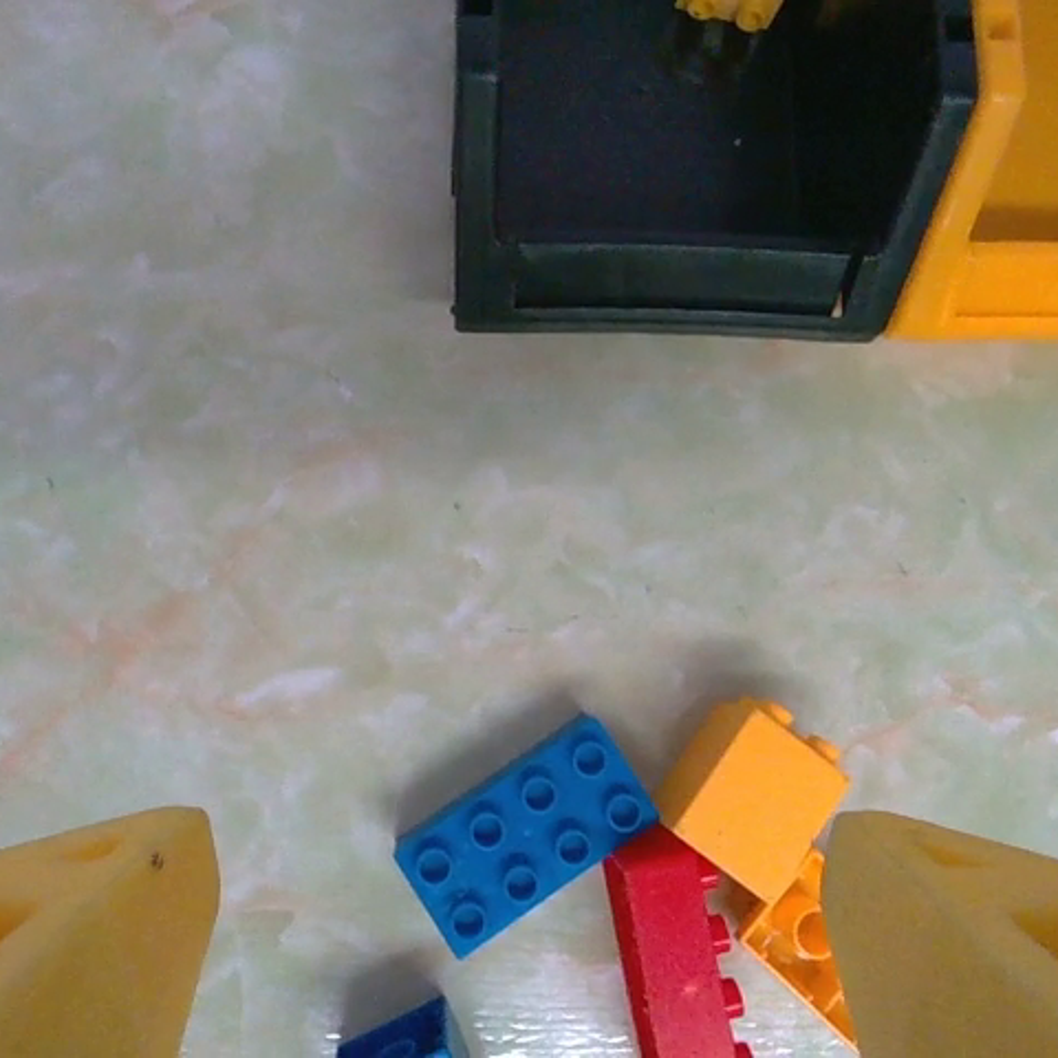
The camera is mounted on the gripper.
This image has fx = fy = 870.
For the blue lego at 527,834 to end up at the orange lego at 752,790, does it shift right or left?
Right
Tell me whether the orange lego at 752,790 needs to go down or up in the image to reach the black bin at 686,166.
Up
If you use the blue lego at 527,834 as a reference, is the black bin at 686,166 on the left or the right in the photo?
Right
At a 0.86 inches opening, is the orange lego at 752,790 narrow enough for the gripper fingers?
No
